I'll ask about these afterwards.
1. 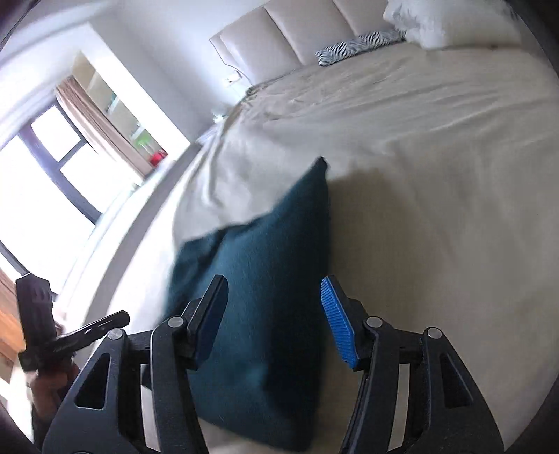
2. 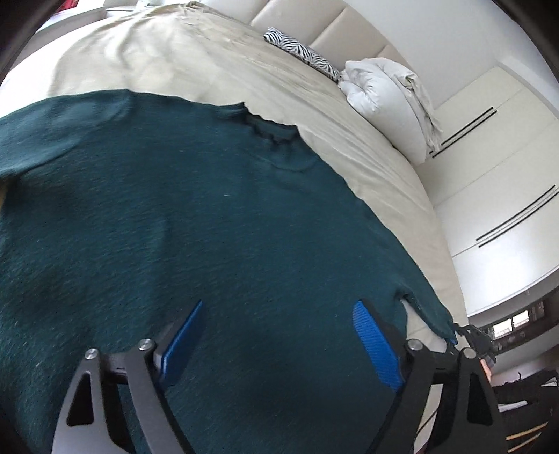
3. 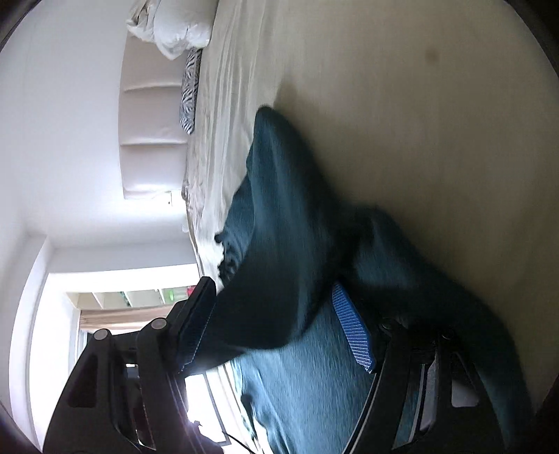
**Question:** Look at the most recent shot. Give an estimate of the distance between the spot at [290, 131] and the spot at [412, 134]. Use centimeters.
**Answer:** 10.2

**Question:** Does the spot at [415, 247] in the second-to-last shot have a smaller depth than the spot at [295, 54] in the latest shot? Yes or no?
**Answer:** no

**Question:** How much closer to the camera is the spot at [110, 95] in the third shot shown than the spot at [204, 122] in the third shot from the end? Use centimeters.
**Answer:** 104.7

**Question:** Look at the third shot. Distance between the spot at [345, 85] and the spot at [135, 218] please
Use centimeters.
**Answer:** 263.8

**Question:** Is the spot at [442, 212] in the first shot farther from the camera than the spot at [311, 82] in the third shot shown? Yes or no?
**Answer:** yes

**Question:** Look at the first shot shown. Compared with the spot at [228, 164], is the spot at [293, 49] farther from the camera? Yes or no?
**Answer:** yes

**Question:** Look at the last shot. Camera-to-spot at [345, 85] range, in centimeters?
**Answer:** 9.9

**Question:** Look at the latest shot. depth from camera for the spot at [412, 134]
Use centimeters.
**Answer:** 7.0

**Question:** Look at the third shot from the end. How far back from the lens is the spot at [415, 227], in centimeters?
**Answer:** 18.9

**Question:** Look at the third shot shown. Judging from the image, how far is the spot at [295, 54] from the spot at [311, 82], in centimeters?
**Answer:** 4.2

